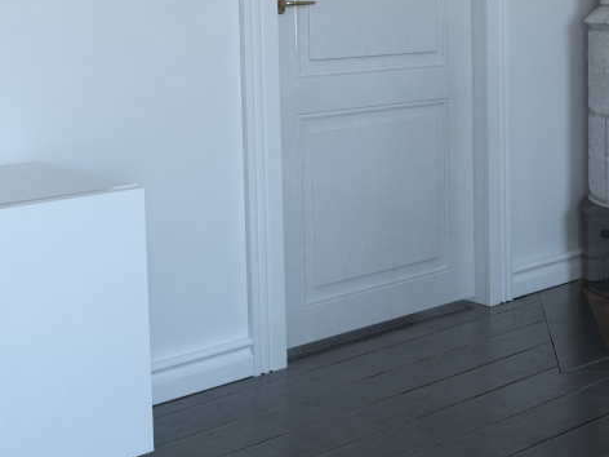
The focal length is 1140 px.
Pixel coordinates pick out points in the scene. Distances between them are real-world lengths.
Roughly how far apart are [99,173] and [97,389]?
0.75m

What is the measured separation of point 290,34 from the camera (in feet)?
11.6

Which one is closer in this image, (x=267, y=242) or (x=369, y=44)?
(x=267, y=242)

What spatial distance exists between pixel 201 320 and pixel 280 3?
985mm

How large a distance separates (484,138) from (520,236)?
0.44 m

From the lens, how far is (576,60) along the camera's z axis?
4340mm

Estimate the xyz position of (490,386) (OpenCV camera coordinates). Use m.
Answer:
(0.55, 0.46, 3.37)

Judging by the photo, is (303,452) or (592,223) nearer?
(303,452)

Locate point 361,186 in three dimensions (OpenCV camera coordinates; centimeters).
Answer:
(19, -14, 382)

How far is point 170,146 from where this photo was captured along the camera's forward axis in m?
3.29

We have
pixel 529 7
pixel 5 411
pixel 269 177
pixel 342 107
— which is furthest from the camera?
pixel 529 7

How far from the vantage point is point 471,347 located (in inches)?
147

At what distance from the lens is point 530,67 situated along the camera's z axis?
4.18m

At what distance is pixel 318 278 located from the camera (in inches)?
148

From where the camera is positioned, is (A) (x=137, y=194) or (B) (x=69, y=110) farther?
(B) (x=69, y=110)

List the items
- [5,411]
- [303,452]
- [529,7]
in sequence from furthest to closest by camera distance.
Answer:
[529,7] → [303,452] → [5,411]

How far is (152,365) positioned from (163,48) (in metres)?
0.90

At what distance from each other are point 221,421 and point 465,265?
4.32 ft

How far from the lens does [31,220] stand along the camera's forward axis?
2.46m

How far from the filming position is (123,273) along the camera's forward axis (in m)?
2.62

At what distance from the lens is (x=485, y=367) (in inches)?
139

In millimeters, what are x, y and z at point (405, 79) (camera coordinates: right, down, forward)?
(347, -511, 3875)

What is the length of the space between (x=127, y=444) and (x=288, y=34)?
1420 millimetres
